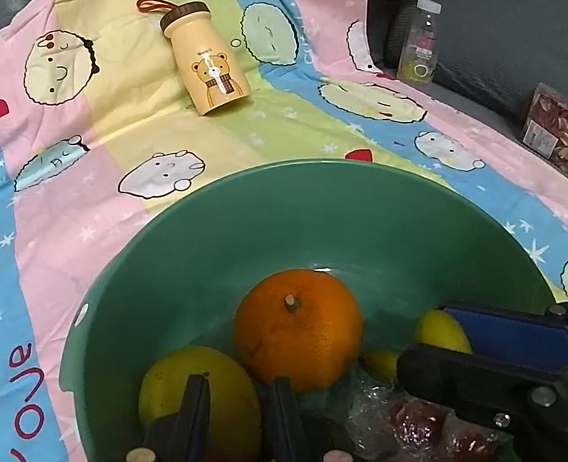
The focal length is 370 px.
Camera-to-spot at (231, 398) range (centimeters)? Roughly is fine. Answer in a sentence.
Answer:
It's 14cm away.
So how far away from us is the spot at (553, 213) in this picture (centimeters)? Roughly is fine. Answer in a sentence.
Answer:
Its depth is about 33cm.
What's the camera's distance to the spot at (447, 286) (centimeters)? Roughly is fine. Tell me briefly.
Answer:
Roughly 20cm from the viewpoint.
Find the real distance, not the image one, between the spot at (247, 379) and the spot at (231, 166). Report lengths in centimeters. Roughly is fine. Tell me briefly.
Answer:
Roughly 22cm.
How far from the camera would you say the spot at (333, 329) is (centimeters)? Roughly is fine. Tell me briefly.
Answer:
Looks like 16cm.
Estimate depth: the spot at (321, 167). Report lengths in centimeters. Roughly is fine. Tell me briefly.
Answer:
Approximately 20cm.
